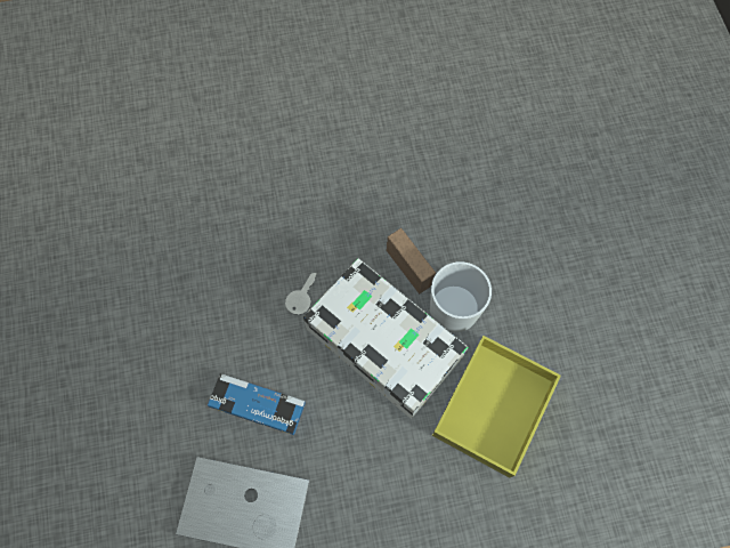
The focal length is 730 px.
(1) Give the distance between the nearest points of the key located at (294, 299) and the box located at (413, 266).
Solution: roughly 8.0cm
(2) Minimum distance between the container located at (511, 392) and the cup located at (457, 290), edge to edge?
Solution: roughly 1.7cm
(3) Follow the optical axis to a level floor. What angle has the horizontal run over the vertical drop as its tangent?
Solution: roughly 21 degrees
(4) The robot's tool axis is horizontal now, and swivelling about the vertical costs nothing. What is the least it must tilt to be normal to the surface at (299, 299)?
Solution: roughly 90 degrees
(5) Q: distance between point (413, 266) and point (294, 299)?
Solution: roughly 13.2cm
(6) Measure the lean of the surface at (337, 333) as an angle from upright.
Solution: roughly 89 degrees
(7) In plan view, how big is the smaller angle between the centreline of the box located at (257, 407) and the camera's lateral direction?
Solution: roughly 18 degrees
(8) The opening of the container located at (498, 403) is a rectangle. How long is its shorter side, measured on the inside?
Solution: roughly 8.0cm
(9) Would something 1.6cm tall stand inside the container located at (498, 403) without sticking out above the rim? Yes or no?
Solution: yes
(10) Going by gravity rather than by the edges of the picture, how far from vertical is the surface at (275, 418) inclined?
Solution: roughly 90 degrees
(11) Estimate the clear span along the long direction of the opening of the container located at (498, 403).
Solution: roughly 10.5cm
